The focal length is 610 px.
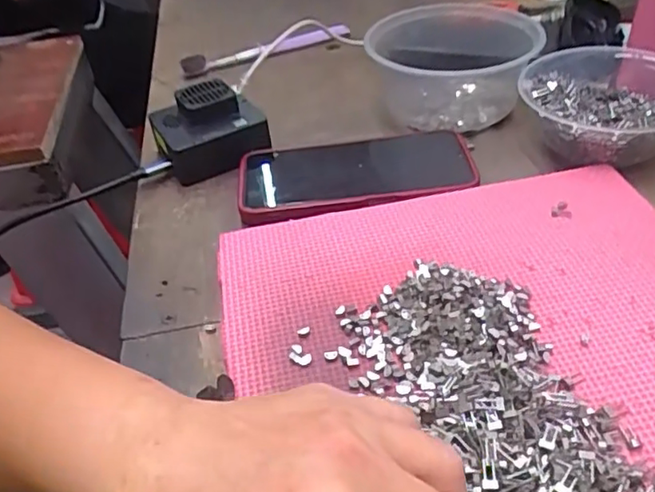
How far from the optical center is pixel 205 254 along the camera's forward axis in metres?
0.40

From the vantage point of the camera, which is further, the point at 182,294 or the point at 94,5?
the point at 94,5

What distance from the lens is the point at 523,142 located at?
1.588 feet

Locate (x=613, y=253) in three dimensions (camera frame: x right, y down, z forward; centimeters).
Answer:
(16.4, 0.4, 34.8)

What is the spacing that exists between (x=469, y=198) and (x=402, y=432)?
9.07 inches

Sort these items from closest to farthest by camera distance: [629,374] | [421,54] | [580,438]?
1. [580,438]
2. [629,374]
3. [421,54]

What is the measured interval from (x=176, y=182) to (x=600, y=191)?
0.30 metres

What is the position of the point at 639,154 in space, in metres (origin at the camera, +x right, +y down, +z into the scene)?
(0.215, -0.063, 0.418)

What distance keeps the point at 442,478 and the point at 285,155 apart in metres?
0.31

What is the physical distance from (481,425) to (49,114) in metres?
0.60

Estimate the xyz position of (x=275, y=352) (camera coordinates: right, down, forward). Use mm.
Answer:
(-27, 55, 314)

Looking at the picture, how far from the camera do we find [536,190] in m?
0.40

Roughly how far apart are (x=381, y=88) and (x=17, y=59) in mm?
501

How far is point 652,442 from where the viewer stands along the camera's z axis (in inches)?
10.17

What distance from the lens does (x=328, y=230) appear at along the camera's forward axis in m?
0.39

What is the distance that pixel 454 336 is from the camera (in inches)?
11.94

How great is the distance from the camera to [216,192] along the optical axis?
45.4 centimetres

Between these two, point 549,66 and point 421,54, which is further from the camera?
point 421,54

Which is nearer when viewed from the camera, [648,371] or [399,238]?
[648,371]

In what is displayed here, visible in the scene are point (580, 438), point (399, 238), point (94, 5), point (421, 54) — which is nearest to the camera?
point (580, 438)

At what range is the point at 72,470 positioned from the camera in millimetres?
199

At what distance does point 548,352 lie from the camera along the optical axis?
29.9cm

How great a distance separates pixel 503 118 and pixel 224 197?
0.23m
